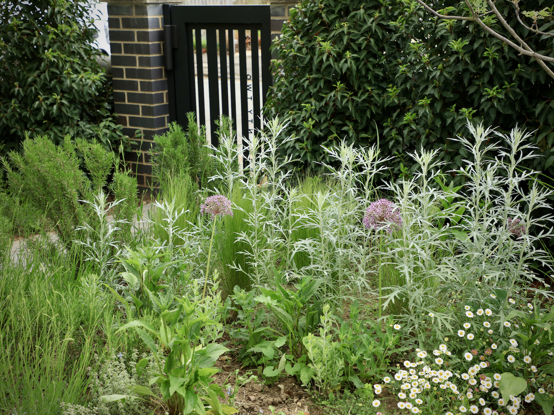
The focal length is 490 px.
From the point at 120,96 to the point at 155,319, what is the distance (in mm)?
4591

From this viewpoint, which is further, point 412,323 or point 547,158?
point 547,158

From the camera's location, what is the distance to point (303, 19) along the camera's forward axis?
4.15 m

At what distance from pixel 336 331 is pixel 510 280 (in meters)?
0.91

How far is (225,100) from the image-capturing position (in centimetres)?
591

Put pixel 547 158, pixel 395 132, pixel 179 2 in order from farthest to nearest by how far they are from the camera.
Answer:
pixel 179 2
pixel 395 132
pixel 547 158

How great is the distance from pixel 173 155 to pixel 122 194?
112cm

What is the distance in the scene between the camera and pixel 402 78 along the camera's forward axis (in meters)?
3.82

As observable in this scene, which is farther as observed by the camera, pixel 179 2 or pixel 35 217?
pixel 179 2

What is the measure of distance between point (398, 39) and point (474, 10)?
1566 millimetres

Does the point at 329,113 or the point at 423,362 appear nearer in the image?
the point at 423,362

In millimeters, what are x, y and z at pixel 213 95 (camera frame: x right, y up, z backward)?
(-771, 1355, -5915)

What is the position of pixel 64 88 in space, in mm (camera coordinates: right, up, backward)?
(-2425, 1361, -5594)

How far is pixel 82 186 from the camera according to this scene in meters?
3.31

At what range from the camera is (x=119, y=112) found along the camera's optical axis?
617 centimetres

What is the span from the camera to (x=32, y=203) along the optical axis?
3867 mm

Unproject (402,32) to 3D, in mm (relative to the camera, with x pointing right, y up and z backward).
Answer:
(1001, 1401, -3877)

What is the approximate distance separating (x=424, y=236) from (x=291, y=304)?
88 centimetres

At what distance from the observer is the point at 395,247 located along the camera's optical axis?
2.84m

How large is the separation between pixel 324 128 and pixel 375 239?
147 centimetres

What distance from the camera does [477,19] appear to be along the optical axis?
2.24m

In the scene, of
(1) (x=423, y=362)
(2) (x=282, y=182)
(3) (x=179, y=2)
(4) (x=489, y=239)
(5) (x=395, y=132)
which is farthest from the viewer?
(3) (x=179, y=2)

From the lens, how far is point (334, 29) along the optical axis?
403cm
